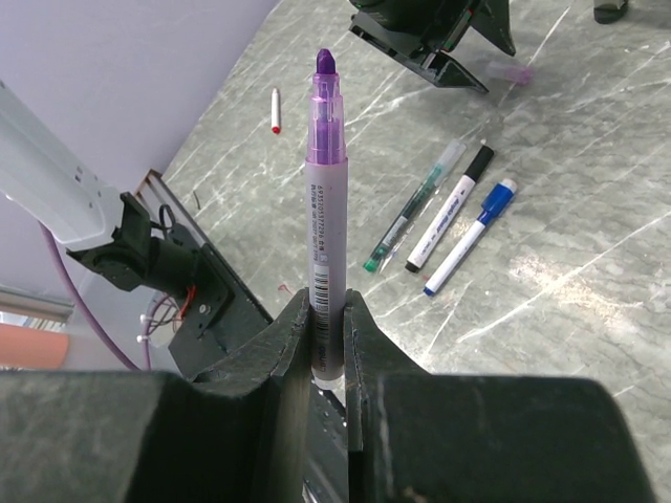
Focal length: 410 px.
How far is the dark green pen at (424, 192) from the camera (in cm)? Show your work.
Physical span ~ 14.1 cm
Edges: (368, 271), (460, 142)
Span in pixels = sqrt((460 - 368)**2 + (271 - 142)**2) = 158 px
Depth = focal length * physical span / span in pixels = 410 * 14.1 / 158 = 36.6 cm
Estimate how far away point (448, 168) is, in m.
0.364
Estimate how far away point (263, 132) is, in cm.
57.3
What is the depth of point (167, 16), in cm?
64.1
